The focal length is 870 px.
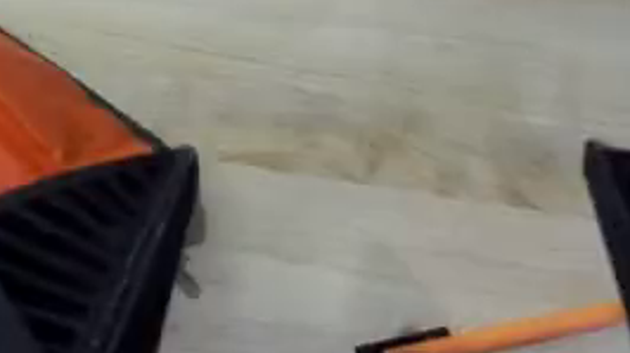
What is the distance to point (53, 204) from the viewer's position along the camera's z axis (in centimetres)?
15.9

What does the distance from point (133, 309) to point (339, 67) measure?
34.0cm

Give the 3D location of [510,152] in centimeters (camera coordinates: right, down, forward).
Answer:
(9.9, -1.2, 43.3)

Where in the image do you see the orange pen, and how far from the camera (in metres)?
(477, 344), 0.392 metres

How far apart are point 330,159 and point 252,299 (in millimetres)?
80

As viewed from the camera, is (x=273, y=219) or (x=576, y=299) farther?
(x=273, y=219)

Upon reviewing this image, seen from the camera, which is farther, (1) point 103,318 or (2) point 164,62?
(2) point 164,62

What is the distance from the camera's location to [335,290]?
1.382 ft

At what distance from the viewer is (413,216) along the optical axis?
42.9 centimetres

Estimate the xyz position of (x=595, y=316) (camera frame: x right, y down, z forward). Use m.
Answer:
(0.126, 0.063, 0.388)

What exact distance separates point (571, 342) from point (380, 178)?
120 millimetres

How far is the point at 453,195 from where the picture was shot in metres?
0.429

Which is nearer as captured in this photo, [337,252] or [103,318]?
[103,318]

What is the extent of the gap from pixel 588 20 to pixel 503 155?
9.3 cm

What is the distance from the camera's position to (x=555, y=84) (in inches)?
17.44

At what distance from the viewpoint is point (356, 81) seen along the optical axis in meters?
0.463

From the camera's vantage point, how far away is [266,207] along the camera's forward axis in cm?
44.3

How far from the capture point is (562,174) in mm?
424
